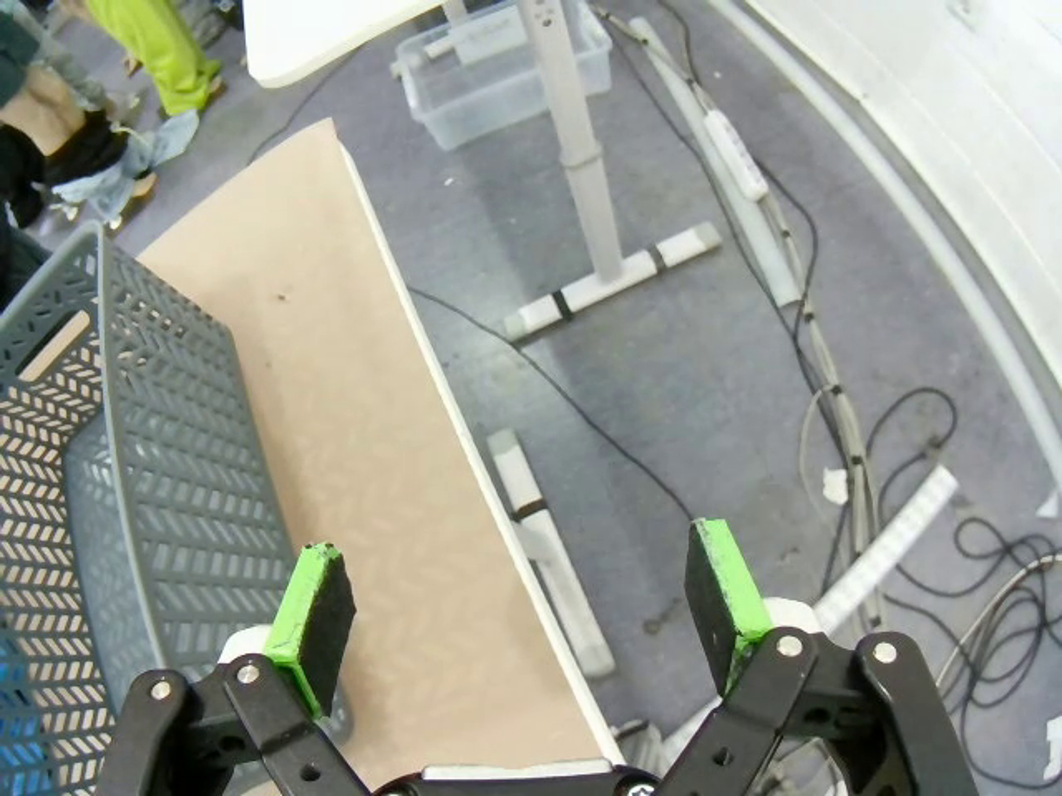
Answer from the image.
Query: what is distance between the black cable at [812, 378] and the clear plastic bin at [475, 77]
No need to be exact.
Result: About 1.21 m
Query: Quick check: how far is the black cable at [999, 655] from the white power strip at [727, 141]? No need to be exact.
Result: About 1.27 m
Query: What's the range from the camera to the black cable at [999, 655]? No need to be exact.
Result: About 0.87 m
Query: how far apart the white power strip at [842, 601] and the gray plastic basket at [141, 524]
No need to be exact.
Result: About 1.11 m
